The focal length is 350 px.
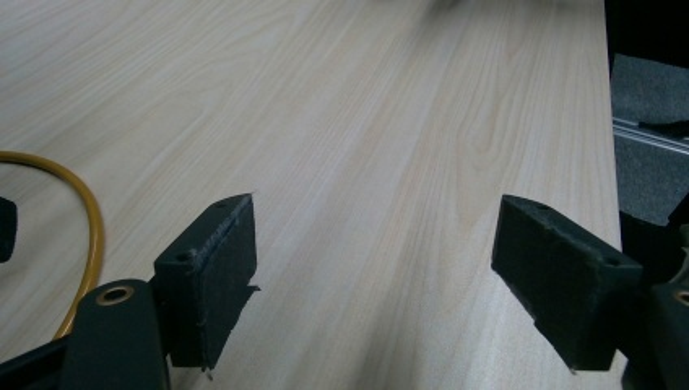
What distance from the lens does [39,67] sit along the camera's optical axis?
0.759 feet

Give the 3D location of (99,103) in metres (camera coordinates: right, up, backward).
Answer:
(-0.149, 0.056, -0.212)

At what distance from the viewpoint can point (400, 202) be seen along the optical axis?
17.5 cm

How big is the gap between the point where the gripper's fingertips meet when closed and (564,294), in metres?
0.06

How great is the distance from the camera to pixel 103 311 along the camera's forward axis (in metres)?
0.06

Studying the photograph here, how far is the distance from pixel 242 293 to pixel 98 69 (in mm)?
225

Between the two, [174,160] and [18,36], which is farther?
[18,36]

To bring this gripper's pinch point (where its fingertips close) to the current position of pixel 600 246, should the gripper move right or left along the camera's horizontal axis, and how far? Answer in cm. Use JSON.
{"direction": "right", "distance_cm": 4.3}

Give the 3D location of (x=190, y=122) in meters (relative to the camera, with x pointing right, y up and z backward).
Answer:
(-0.089, 0.042, -0.204)

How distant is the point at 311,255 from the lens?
0.513ft

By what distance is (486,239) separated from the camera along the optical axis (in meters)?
0.16

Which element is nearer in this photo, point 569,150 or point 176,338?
point 176,338

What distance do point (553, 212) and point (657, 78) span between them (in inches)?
70.24

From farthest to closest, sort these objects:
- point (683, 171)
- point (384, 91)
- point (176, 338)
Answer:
1. point (683, 171)
2. point (384, 91)
3. point (176, 338)

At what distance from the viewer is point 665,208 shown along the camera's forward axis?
39.03 inches

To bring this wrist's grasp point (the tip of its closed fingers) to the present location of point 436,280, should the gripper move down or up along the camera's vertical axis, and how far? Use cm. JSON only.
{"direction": "down", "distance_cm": 2.9}

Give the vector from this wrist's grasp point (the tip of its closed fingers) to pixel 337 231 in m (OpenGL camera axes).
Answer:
(-0.013, -0.009, -0.050)

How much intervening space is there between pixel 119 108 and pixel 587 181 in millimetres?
270

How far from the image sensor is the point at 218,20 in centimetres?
27.3

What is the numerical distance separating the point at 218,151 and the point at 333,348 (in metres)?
0.12

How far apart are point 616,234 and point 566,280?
0.12 meters

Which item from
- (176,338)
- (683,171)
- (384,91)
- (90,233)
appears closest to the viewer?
(176,338)

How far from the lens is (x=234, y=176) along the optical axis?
0.596 ft

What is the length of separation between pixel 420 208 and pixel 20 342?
0.17 meters

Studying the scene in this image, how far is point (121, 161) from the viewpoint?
185mm

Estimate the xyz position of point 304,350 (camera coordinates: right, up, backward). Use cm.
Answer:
(-1.5, -5.9, -13.3)

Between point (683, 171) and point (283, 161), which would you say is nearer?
point (283, 161)
